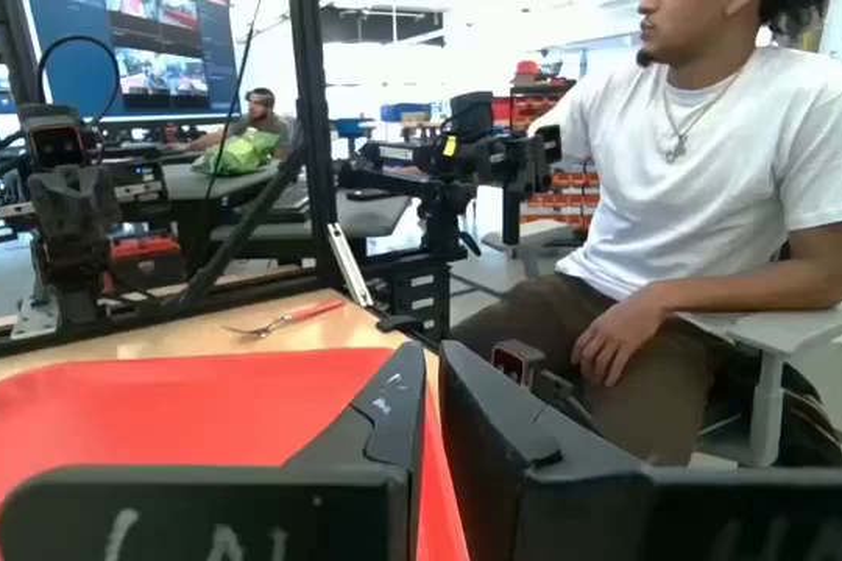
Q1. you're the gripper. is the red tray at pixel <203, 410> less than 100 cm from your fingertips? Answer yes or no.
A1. yes

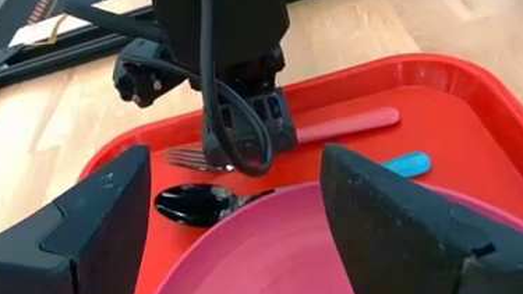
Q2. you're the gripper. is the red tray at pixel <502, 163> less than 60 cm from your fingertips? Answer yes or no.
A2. yes

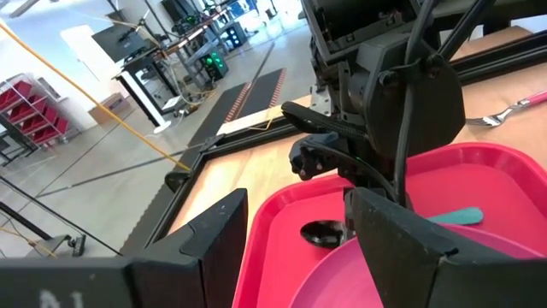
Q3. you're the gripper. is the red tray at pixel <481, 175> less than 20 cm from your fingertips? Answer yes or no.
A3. no

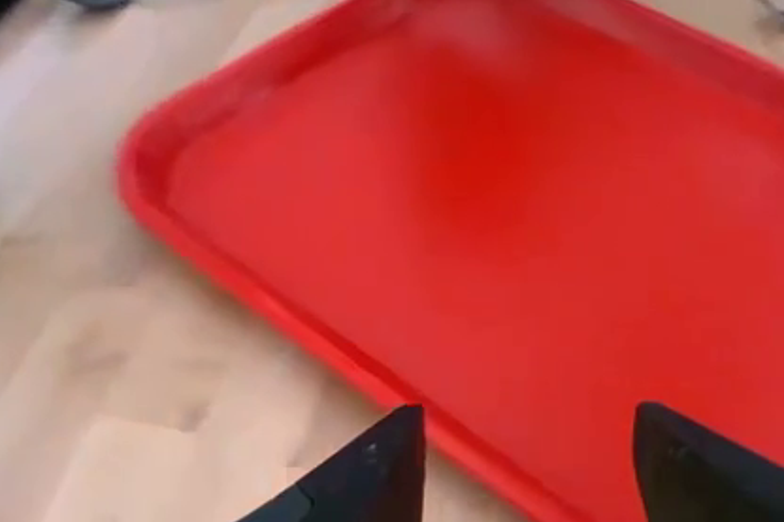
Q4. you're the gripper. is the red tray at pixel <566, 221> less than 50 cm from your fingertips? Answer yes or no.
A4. yes

